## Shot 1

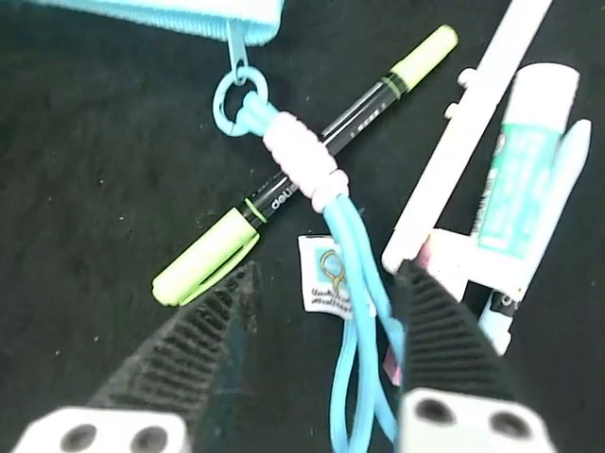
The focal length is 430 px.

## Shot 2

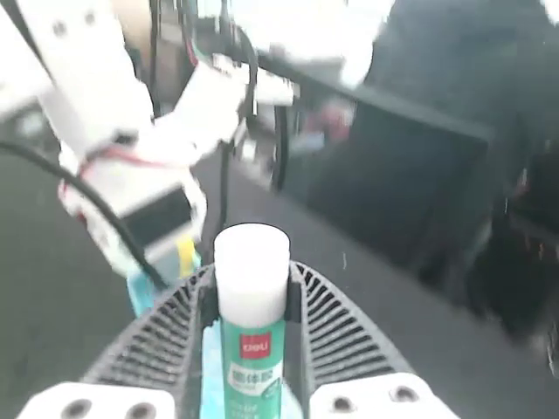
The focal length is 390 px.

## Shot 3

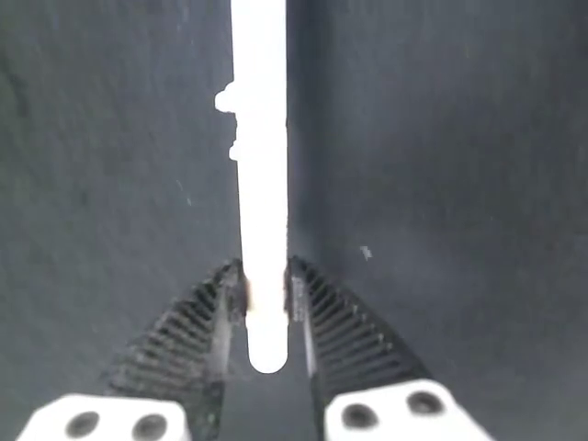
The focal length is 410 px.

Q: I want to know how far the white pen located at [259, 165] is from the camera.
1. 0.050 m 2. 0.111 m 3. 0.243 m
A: 2
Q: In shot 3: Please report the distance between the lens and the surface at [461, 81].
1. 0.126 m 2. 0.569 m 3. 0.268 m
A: 1
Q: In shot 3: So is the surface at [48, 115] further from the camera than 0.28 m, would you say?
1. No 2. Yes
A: 1
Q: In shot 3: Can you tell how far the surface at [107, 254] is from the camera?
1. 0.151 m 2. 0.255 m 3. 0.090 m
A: 1
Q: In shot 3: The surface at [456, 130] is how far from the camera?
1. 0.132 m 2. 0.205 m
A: 1
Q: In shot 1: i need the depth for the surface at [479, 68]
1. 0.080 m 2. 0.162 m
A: 2
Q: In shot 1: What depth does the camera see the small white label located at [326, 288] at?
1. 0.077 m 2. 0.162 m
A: 2
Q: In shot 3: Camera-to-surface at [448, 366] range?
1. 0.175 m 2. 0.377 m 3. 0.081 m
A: 1
